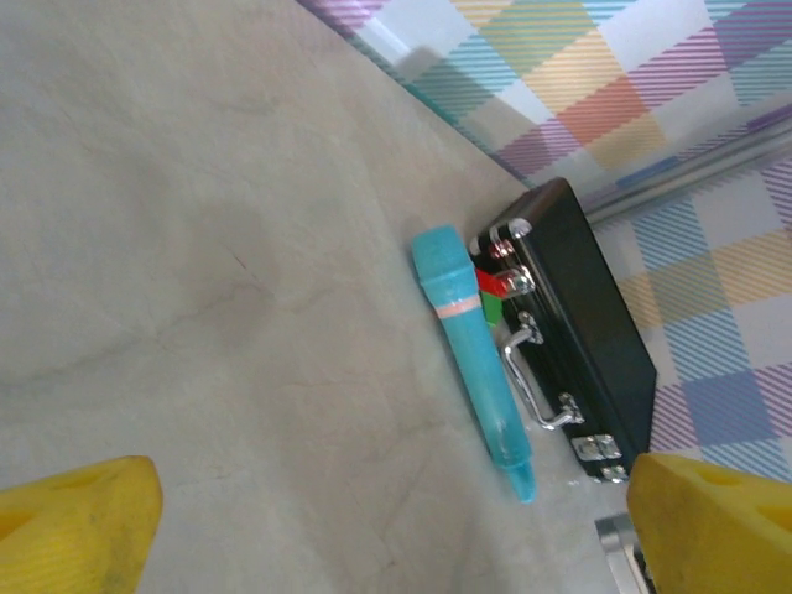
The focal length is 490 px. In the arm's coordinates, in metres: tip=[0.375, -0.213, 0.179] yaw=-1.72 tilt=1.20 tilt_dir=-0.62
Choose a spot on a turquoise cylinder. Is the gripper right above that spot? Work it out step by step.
Turquoise cylinder: pixel (477, 353)
Spot straight below the gripper: (73, 531)
Offset right in the picture ≈ 0.239 m
Offset up in the picture ≈ 0.141 m
Picture right, in the arm's axes = (cos(yaw), sin(yaw)) = (cos(-1.72), sin(-1.72)) = (-0.149, -0.989)
Picture up, in the arm's axes = (-sin(yaw), cos(yaw)) = (0.989, -0.149)
Move = offset right * picture right + offset up * picture up = 0.239 * (-0.149, -0.989) + 0.141 * (0.989, -0.149) = (0.104, -0.257) m
Goal = tip + move = (0.375, -0.213) + (0.104, -0.257) = (0.479, -0.470) m
Distance to move = sqrt(0.104^2 + (-0.257)^2) = 0.277 m
Lined up (within 0.02 m)? 0.277 >= 0.02, so no
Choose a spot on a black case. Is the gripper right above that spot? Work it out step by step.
Black case: pixel (582, 335)
Spot straight below the gripper: (73, 531)
Offset right in the picture ≈ 0.367 m
Offset up in the picture ≈ 0.189 m
Picture right, in the arm's axes = (cos(yaw), sin(yaw)) = (cos(-1.72), sin(-1.72)) = (-0.149, -0.989)
Picture up, in the arm's axes = (-sin(yaw), cos(yaw)) = (0.989, -0.149)
Move = offset right * picture right + offset up * picture up = 0.367 * (-0.149, -0.989) + 0.189 * (0.989, -0.149) = (0.132, -0.391) m
Goal = tip + move = (0.375, -0.213) + (0.132, -0.391) = (0.507, -0.604) m
Distance to move = sqrt(0.132^2 + (-0.391)^2) = 0.413 m
Lined up (within 0.02 m)? 0.413 >= 0.02, so no
